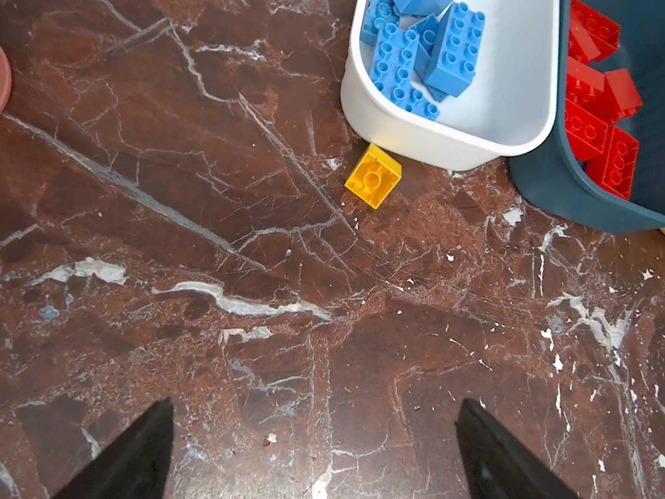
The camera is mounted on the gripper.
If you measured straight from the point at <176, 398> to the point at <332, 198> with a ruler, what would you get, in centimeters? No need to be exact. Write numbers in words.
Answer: Seventeen centimetres
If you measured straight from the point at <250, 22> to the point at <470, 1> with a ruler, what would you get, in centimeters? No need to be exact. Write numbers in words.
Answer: Twenty-three centimetres
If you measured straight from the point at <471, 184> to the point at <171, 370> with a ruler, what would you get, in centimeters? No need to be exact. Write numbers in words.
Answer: Twenty-eight centimetres
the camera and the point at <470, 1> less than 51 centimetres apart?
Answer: Yes
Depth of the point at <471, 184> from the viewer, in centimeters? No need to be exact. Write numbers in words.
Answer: Thirty centimetres
